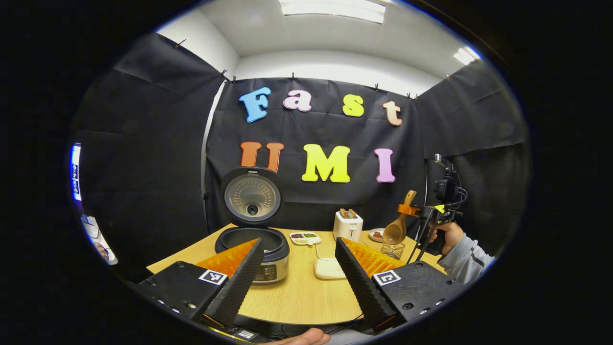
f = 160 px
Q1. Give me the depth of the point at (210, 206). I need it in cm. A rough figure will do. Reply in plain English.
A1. Maybe 101 cm.

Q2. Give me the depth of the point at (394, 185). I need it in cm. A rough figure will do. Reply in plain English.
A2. Maybe 110 cm.

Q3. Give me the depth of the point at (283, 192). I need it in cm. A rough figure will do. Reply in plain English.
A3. Maybe 52 cm.

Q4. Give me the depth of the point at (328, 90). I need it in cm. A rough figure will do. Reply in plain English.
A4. Maybe 115 cm.

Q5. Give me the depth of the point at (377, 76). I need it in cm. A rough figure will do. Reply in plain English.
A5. Maybe 122 cm.

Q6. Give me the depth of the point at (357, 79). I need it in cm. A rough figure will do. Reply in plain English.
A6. Maybe 120 cm.

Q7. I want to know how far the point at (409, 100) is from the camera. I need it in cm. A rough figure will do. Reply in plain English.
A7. Somewhere near 117 cm.

